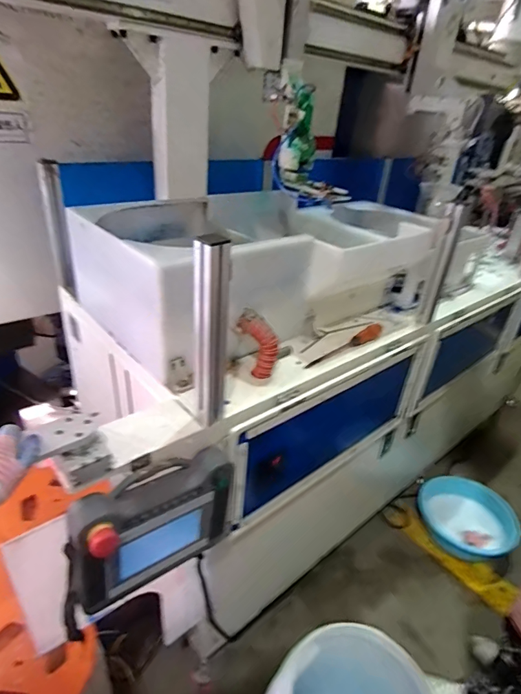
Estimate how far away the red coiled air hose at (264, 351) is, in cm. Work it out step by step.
Edges: (247, 310), (269, 378)
Physical size ≈ 16.0 cm
Size in pixels = √((269 − 247)² + (378 − 310)²) = 71 px
Focal length ≈ 420 px
Depth = focal length × physical size ÷ size in pixels = 420 × 16.0 ÷ 71 = 94.6 cm
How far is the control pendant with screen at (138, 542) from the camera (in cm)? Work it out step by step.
Edges: (218, 448), (68, 639)
Physical size ≈ 43.1 cm
Size in pixels = √((218 − 68)² + (639 − 448)²) = 243 px
Depth = focal length × physical size ÷ size in pixels = 420 × 43.1 ÷ 243 = 74.5 cm
